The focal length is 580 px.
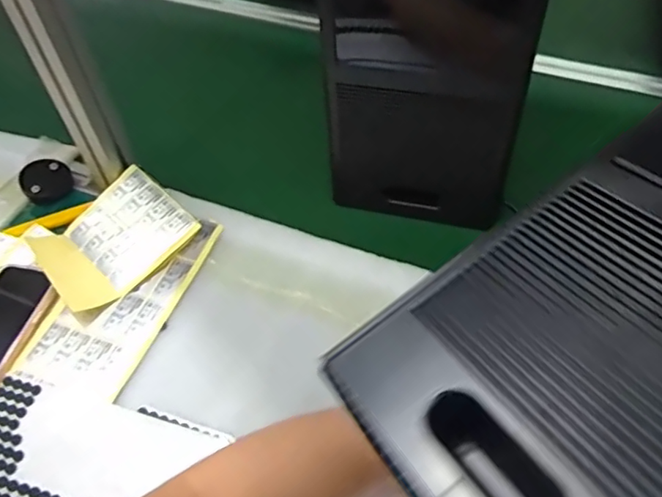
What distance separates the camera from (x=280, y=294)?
23.81 inches

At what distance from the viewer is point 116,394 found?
545 millimetres

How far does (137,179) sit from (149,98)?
38.3 cm

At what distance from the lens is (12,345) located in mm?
583

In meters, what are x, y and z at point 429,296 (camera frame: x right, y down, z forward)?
(0.051, 0.025, 0.297)

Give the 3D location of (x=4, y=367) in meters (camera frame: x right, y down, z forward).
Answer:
(-0.321, 0.117, 0.569)

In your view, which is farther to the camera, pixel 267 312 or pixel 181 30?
pixel 181 30

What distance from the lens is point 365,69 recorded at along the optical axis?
1.842 ft

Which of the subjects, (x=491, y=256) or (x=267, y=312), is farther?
(x=267, y=312)

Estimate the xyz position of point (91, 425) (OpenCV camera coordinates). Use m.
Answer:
(-0.217, 0.160, 0.525)

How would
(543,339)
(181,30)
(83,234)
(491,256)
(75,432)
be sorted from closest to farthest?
(543,339), (491,256), (75,432), (83,234), (181,30)

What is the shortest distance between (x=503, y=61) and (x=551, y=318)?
329mm

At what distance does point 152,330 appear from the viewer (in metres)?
0.590

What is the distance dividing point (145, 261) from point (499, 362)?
0.460 metres

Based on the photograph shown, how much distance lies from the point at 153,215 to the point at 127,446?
0.258 meters

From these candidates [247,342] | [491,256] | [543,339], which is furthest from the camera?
[247,342]

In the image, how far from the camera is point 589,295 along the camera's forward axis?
0.272m

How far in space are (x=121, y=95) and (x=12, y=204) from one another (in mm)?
339

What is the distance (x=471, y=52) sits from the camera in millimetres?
536

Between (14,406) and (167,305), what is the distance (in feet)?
0.546

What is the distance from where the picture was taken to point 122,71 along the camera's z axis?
96.4cm

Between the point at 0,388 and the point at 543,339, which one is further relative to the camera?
the point at 0,388

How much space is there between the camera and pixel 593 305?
10.59 inches
